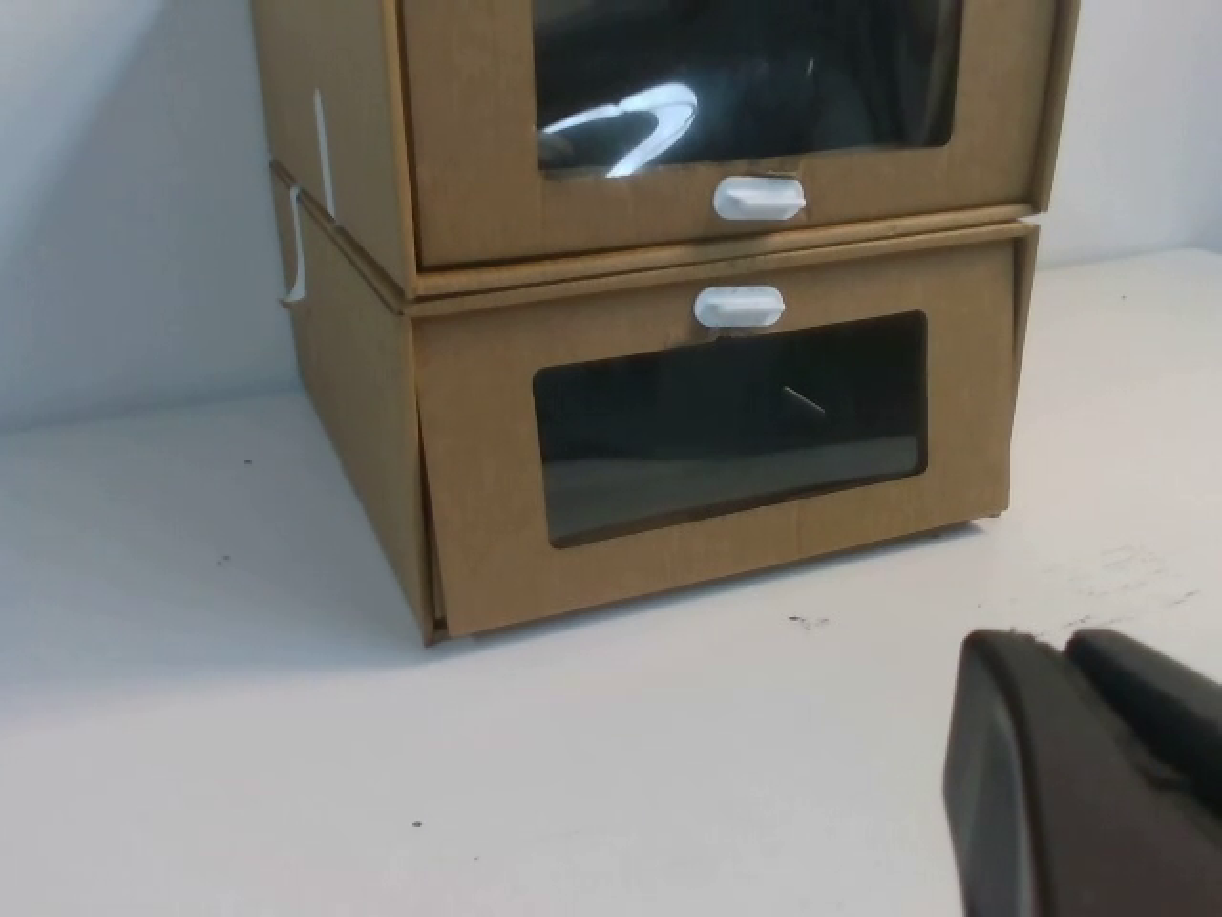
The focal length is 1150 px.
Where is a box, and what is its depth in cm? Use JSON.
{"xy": [413, 109], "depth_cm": 38.4}
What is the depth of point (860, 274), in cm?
46.4
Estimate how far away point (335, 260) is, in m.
0.518
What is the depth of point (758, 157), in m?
0.437
